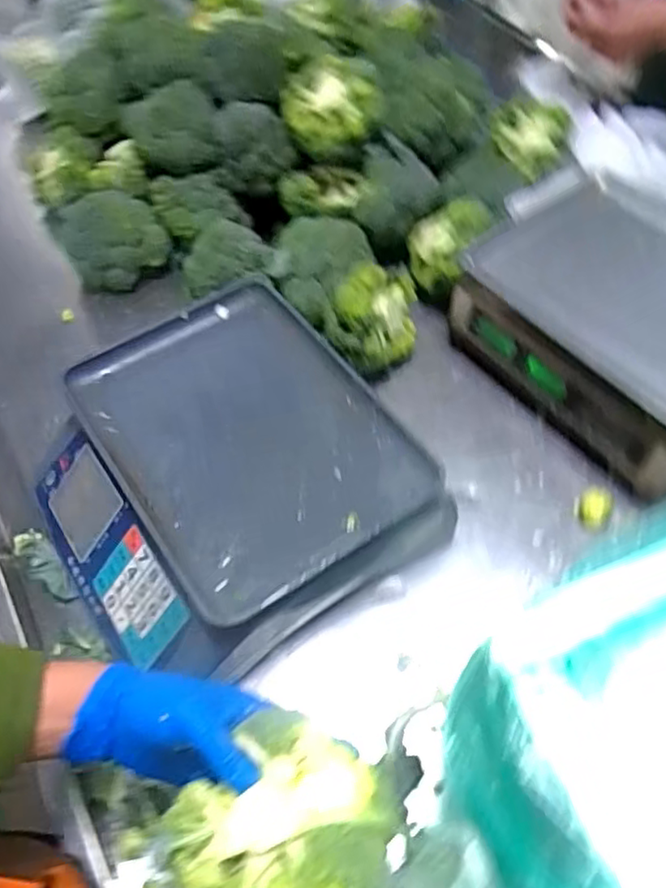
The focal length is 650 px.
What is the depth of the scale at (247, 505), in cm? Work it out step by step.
Edge pixels: (72, 579), (368, 383)
Physical size ≈ 35.3 cm
Size in pixels = √((368 − 72)² + (579 − 383)²) = 355 px
Depth = focal length × physical size ÷ size in pixels = 650 × 35.3 ÷ 355 = 64.6 cm
